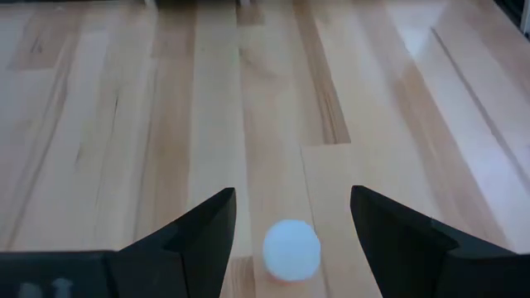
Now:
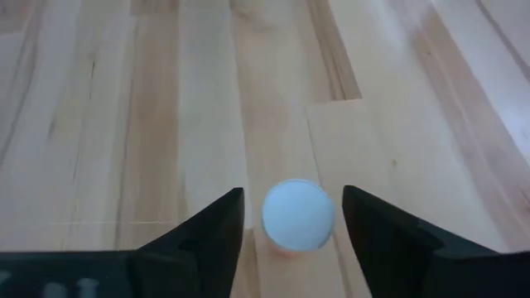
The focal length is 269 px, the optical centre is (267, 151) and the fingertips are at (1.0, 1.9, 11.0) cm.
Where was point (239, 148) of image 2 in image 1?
[243, 186]
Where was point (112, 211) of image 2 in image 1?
[128, 236]
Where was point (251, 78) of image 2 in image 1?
[254, 120]
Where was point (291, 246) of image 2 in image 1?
[286, 275]
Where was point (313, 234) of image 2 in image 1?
[306, 265]
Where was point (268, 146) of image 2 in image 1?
[268, 185]
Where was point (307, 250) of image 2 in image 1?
[300, 280]
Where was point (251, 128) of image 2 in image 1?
[253, 168]
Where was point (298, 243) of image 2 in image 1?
[292, 273]
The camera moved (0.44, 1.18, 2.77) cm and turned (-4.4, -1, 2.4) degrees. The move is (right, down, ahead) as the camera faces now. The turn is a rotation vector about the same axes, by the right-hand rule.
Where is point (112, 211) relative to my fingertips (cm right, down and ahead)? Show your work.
Match in image 1: (128, 236)
Lens distortion: small
Without the rotation = (128, 236) rotated by (4.4, 1, -2.4) degrees = (140, 219)
Parallax in x = 140 - 112 = 28 px
Pixels from centre = 140 - 267 = -127 px
Depth = (focal length * move right - pixels from centre * move ahead) / parallax = (269 * 0.44 - (-127) * 2.77) / 28 = (118.36 - (-351.79)) / 28 = 470.15 / 28 = 16.8 cm
Right of the camera = (x - centre x) * depth / focal length = (112 - 267) * 16.8 / 269 = -9.7 cm
Down from the camera = (y - centre y) * depth / focal length = (211 - 151) * 16.8 / 269 = 3.7 cm
Offset = (right, down, depth) - fingertips = (-9.7, 3.7, 16.8) - (1.0, 1.9, 11.0) = (-10.7, 1.8, 5.8) cm
Would closing now pinch that exact spot? no
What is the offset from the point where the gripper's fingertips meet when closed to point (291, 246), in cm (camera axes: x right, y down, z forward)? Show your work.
Match in image 1: (286, 275)
Lens distortion: small
Without the rotation = (286, 275) rotated by (4.4, 1, -2.4) degrees = (295, 250)
Parallax in x = 295 - 291 = 4 px, too small to triangulate
Estimated depth ~ 9.7 cm
Right of the camera = (x - centre x) * depth / focal length = (291 - 267) * 9.7 / 269 = 0.9 cm
Down from the camera = (y - centre y) * depth / focal length = (246 - 151) * 9.7 / 269 = 3.4 cm
Offset = (right, down, depth) - fingertips = (0.9, 3.4, 9.7) - (1.0, 1.9, 11.0) = (-0.1, 1.5, -1.3) cm
Would closing now pinch that exact spot? maybe
